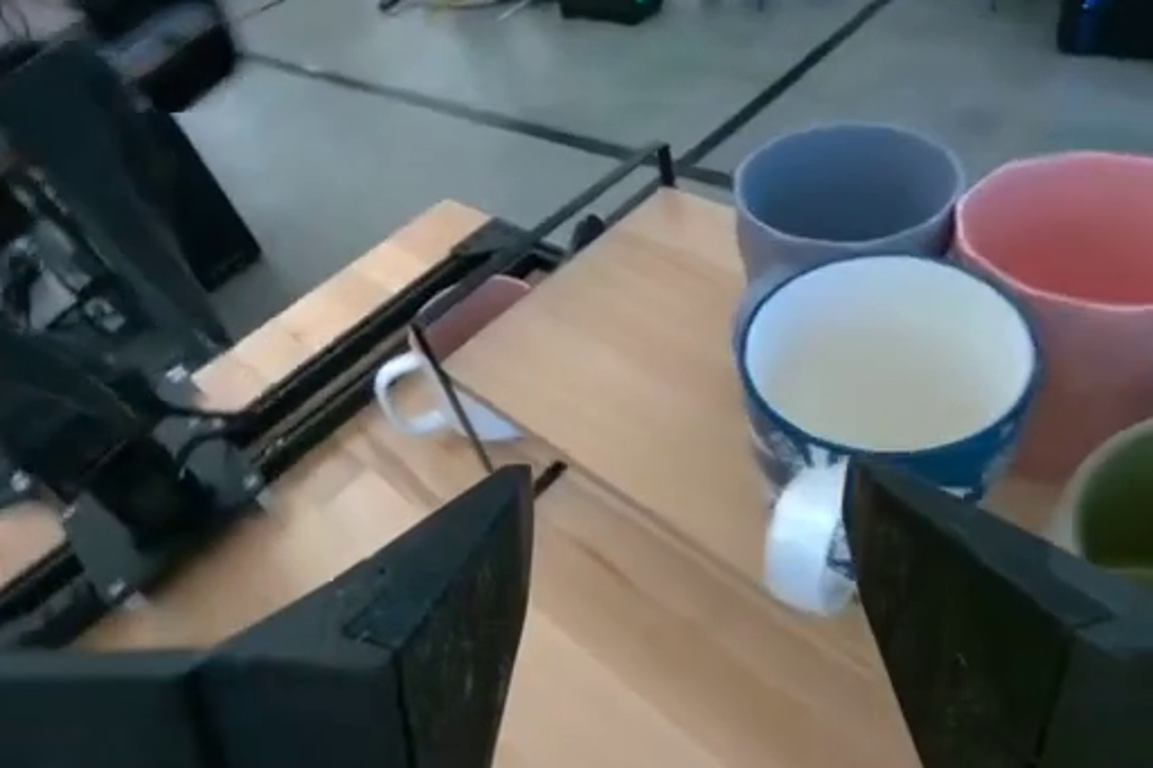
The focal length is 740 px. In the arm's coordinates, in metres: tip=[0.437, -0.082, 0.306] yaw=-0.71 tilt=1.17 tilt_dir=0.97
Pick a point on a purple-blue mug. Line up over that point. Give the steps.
Purple-blue mug: pixel (847, 188)
Going straight down, the gripper lands: below the image
Error right in the image ≈ 0.067 m
Error up in the image ≈ 0.223 m
Image right, in the arm's axes = (cos(yaw), sin(yaw)) = (cos(-0.71), sin(-0.71)) = (0.758, -0.652)
Image up, in the arm's axes = (-sin(yaw), cos(yaw)) = (0.652, 0.758)
Move = error right × image right + error up × image up = 0.067 × (0.758, -0.652) + 0.223 × (0.652, 0.758) = (0.196, 0.125) m
Target = tip + move = (0.437, -0.082) + (0.196, 0.125) = (0.633, 0.043) m
Distance to move = √(0.196² + 0.125²) = 0.232 m
Lined up already (within 0.02 m)? 0.232 ≥ 0.02, so no
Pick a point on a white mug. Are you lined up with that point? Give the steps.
White mug: pixel (888, 397)
Going straight down, the gripper lands: below the image
Error right in the image ≈ 0.047 m
Error up in the image ≈ 0.073 m
Image right, in the arm's axes = (cos(yaw), sin(yaw)) = (cos(-0.71), sin(-0.71)) = (0.758, -0.652)
Image up, in the arm's axes = (-sin(yaw), cos(yaw)) = (0.652, 0.758)
Move = error right × image right + error up × image up = 0.047 × (0.758, -0.652) + 0.073 × (0.652, 0.758) = (0.083, 0.025) m
Target = tip + move = (0.437, -0.082) + (0.083, 0.025) = (0.520, -0.057) m
Distance to move = √(0.083² + 0.025²) = 0.087 m
Lined up (within 0.02 m)? 0.087 ≥ 0.02, so no
